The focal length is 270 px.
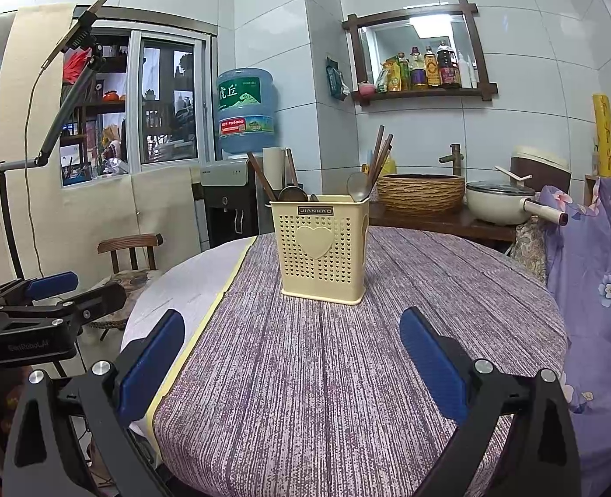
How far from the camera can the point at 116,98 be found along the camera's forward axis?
875 millimetres

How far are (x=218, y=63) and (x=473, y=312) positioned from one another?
4.899ft

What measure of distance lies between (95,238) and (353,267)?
955 millimetres

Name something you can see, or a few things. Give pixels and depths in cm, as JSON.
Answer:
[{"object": "cream perforated utensil holder", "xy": [322, 252], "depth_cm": 38.9}, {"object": "lidded pot", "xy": [499, 202], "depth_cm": 69.1}, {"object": "round table", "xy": [335, 388], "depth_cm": 24.0}, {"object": "woven basket", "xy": [420, 193], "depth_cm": 88.4}]

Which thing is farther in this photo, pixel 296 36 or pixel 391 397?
pixel 296 36

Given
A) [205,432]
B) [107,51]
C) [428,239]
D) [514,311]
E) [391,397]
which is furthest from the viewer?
[107,51]

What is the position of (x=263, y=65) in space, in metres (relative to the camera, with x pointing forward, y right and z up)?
(1.100, -0.198, 0.903)

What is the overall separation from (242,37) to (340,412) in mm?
1620

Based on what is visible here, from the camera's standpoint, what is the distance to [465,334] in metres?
0.290

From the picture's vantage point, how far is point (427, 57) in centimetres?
94.2

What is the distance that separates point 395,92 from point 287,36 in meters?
0.588

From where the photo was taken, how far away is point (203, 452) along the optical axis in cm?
16.2

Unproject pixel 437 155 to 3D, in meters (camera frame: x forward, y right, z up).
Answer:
(1.161, 0.660, 0.449)

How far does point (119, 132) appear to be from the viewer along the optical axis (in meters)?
0.932

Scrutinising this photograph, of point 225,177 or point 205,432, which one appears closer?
point 205,432

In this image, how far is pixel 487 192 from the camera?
28.23 inches

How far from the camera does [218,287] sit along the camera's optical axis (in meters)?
0.470

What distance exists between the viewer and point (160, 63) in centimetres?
92.8
